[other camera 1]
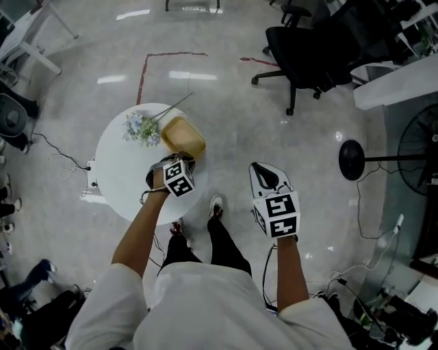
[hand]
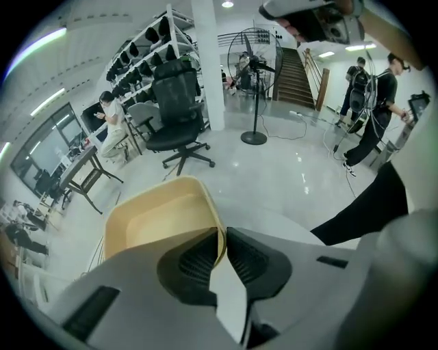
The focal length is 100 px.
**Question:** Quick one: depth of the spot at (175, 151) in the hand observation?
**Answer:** Somewhere near 1.57 m.

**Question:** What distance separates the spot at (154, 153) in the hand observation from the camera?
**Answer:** Its depth is about 1.61 m.

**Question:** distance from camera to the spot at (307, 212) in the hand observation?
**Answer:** 0.79 m from the camera.

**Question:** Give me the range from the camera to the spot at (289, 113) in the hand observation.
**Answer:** That's 1.60 m.

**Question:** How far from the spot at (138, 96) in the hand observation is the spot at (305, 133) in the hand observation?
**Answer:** That's roughly 3.02 m.

